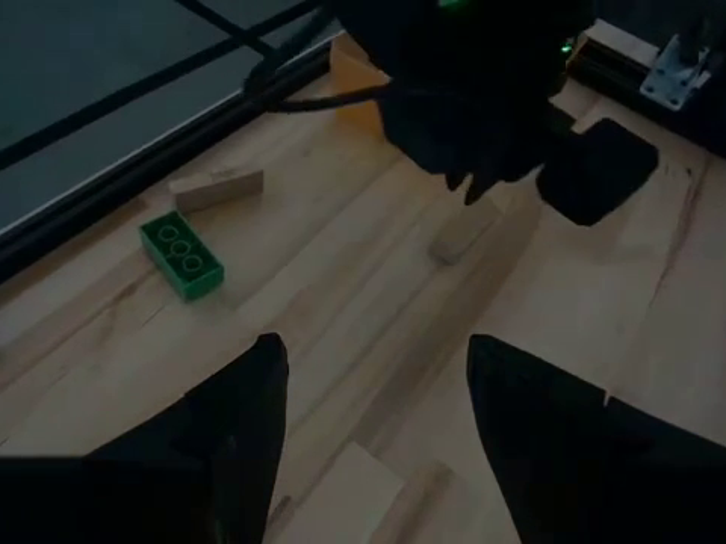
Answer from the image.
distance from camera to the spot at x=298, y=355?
~33.7 cm.
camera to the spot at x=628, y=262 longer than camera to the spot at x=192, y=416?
Yes.
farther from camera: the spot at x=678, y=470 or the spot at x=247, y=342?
The spot at x=247, y=342.
